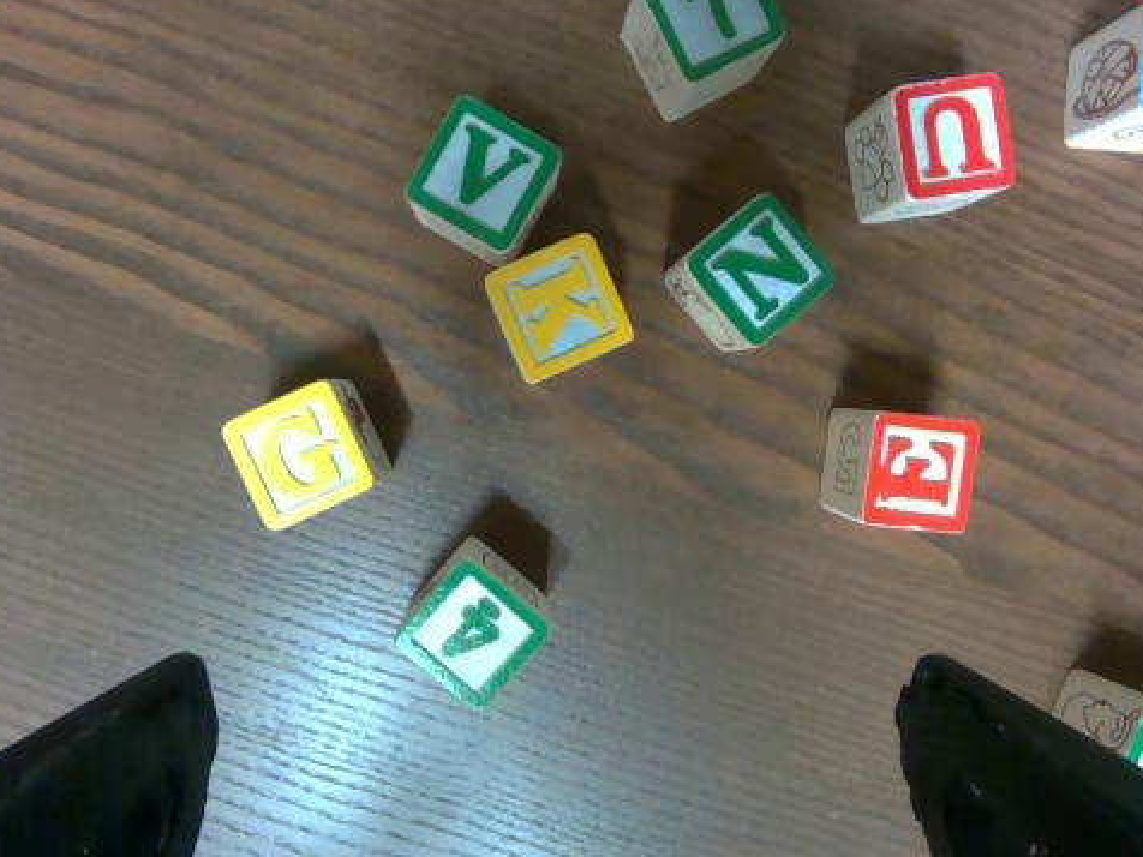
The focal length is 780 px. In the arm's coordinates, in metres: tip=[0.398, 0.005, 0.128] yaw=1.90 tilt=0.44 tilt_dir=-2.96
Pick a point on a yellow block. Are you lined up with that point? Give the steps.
Yellow block: at (553, 294)
Spot straight below the gripper: (514, 531)
Gap right in the image: about 0.007 m
Gap up in the image: about 0.065 m
Image right, in the arm's axes = (cos(yaw), sin(yaw)) = (cos(1.90), sin(1.90)) = (-0.323, 0.946)
Image up, in the arm's axes = (-sin(yaw), cos(yaw)) = (-0.946, -0.323)
Move = gap right * image right + gap up * image up = 0.007 * (-0.323, 0.946) + 0.065 * (-0.946, -0.323) = (-0.064, -0.014) m
New position = tip + move = (0.398, 0.005) + (-0.064, -0.014) = (0.334, -0.009) m
Distance to move = sqrt((-0.064)^2 + (-0.014)^2) = 0.066 m
Lined up (within 0.02 m)? 0.066 >= 0.02, so no
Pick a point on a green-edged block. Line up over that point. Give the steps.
Green-edged block: at (474, 637)
Spot straight below the gripper: (514, 531)
Gap right in the image: about -0.011 m
Gap up in the image: about -0.024 m
Image right, in the arm's axes = (cos(yaw), sin(yaw)) = (cos(1.90), sin(1.90)) = (-0.323, 0.946)
Image up, in the arm's axes = (-sin(yaw), cos(yaw)) = (-0.946, -0.323)
Move = gap right * image right + gap up * image up = -0.011 * (-0.323, 0.946) + (-0.024) * (-0.946, -0.323) = (0.026, -0.003) m
New position = tip + move = (0.398, 0.005) + (0.026, -0.003) = (0.424, 0.002) m
Distance to move = sqrt(0.026^2 + (-0.003)^2) = 0.026 m
Lined up before the move (within 0.02 m)? 0.026 >= 0.02, so no
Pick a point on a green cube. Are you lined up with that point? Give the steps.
Green cube: at (488, 171)
Spot straight below the gripper: (514, 531)
Gap right in the image: about -0.009 m
Gap up in the image: about 0.095 m
Image right, in the arm's axes = (cos(yaw), sin(yaw)) = (cos(1.90), sin(1.90)) = (-0.323, 0.946)
Image up, in the arm's axes = (-sin(yaw), cos(yaw)) = (-0.946, -0.323)
Move = gap right * image right + gap up * image up = -0.009 * (-0.323, 0.946) + 0.095 * (-0.946, -0.323) = (-0.087, -0.039) m
New position = tip + move = (0.398, 0.005) + (-0.087, -0.039) = (0.311, -0.034) m
Distance to move = sqrt((-0.087)^2 + (-0.039)^2) = 0.095 m
Lined up (within 0.02 m)? 0.095 >= 0.02, so no
